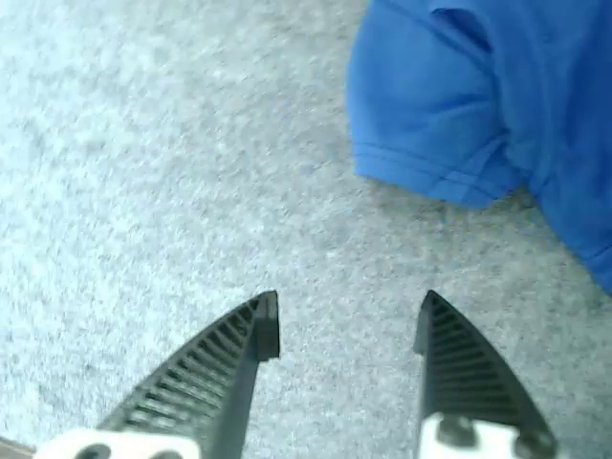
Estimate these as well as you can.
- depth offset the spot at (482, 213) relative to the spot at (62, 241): -6.3 cm.
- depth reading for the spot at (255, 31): 26.4 cm.
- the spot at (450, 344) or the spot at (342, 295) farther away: The spot at (342, 295).
